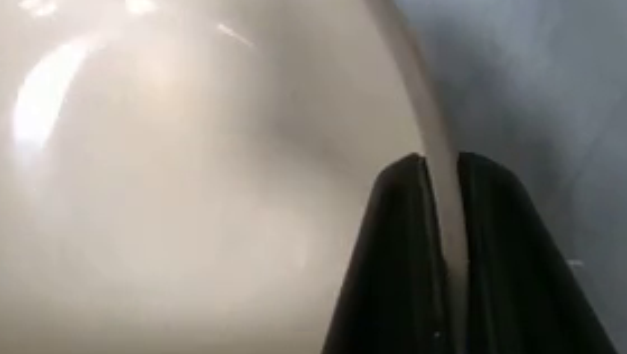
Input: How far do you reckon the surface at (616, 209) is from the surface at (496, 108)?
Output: 5 inches
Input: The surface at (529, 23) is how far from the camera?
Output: 24 inches
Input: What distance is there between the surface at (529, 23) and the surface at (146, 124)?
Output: 20 inches
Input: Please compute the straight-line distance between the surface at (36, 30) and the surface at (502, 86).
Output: 20 inches
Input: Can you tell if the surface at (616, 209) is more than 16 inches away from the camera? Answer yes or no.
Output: yes
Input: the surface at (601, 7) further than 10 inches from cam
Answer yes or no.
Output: yes
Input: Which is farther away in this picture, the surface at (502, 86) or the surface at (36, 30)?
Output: the surface at (502, 86)
